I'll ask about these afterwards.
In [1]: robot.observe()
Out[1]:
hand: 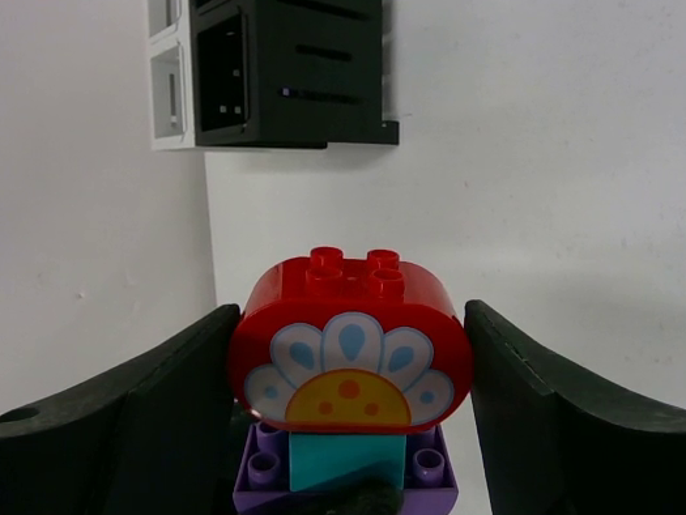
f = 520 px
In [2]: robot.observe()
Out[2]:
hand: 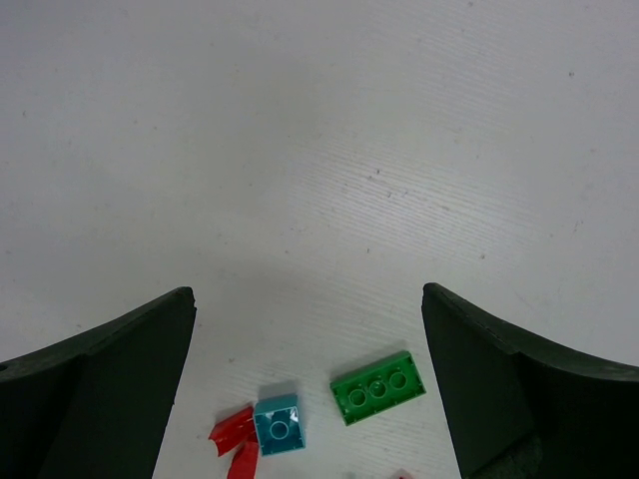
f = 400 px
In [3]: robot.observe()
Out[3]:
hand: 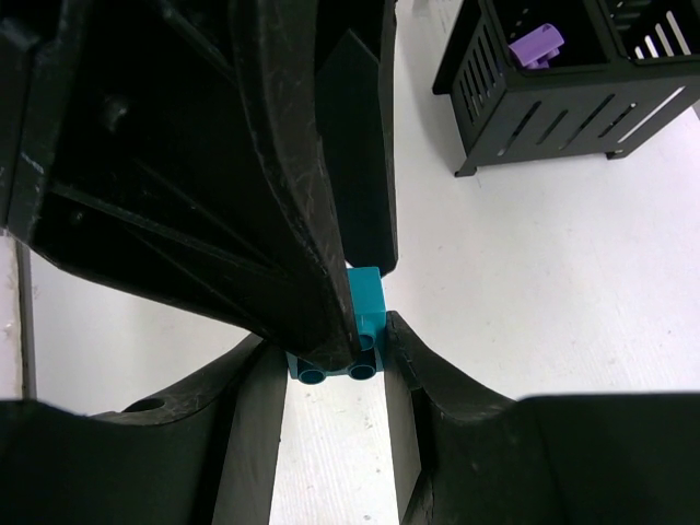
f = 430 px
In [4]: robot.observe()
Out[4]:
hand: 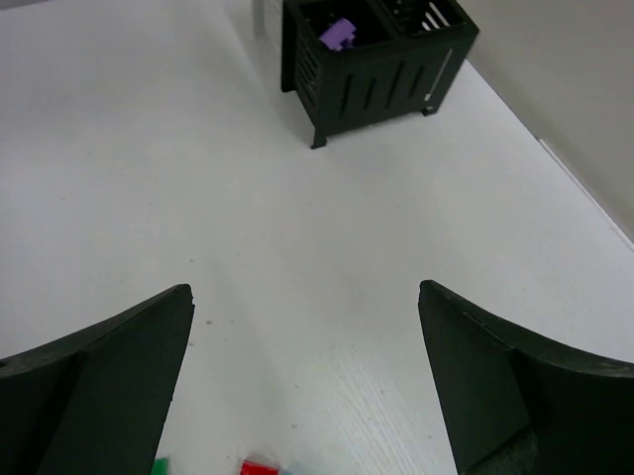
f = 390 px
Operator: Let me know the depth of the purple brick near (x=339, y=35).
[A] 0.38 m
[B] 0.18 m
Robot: A
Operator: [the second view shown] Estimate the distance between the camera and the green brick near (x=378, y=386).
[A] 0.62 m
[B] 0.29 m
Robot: B
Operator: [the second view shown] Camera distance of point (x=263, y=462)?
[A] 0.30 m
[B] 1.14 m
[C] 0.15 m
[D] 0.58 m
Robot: A
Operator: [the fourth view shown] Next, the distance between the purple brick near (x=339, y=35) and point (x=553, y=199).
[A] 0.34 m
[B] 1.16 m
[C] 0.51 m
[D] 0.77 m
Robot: A
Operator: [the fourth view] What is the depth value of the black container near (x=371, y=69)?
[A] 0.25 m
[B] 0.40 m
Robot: B
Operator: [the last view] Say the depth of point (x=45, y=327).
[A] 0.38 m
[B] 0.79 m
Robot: A
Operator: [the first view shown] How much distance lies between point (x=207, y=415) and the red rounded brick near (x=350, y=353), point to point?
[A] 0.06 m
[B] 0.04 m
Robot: B
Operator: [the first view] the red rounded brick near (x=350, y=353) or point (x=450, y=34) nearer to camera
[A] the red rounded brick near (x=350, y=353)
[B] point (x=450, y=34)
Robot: A
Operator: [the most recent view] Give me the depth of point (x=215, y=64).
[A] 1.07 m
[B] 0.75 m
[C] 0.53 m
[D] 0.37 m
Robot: C
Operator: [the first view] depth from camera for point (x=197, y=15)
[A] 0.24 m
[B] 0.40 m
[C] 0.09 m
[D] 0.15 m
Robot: B
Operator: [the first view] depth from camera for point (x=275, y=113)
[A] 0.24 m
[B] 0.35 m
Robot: B
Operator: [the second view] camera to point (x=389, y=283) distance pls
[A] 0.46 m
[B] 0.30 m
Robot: B
